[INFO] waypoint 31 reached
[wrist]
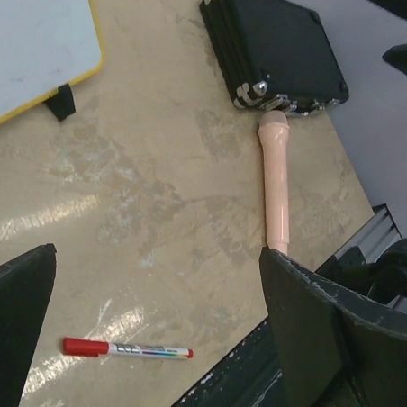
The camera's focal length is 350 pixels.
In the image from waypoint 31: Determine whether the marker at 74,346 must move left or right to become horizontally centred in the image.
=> right
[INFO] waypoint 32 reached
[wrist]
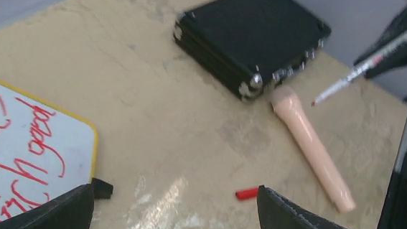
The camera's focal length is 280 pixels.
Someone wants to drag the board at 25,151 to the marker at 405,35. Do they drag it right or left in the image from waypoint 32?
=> right
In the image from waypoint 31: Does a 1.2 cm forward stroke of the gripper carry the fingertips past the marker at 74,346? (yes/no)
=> No
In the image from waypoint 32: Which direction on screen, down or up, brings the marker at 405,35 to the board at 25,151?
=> down
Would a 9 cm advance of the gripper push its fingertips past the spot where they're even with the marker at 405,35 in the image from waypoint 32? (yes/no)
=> No
